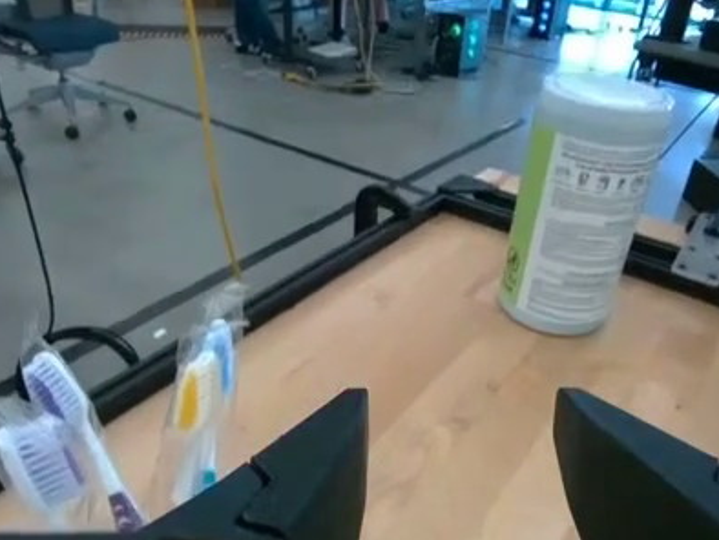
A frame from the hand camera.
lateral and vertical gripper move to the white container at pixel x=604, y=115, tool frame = right 13.7 centimeters, up 3.8 centimeters
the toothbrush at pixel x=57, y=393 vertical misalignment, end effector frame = down 5.7 centimeters
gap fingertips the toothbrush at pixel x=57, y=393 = 19.3 centimeters
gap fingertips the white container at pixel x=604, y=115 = 39.0 centimeters
